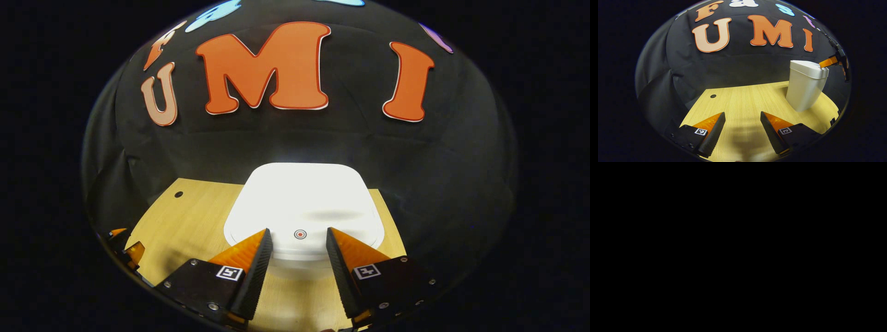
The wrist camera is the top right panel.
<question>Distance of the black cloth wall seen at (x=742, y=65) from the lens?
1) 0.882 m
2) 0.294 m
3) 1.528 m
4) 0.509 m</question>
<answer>4) 0.509 m</answer>
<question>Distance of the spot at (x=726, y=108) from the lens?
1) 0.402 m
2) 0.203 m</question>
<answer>1) 0.402 m</answer>
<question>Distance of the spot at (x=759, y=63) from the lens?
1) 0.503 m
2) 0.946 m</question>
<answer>1) 0.503 m</answer>
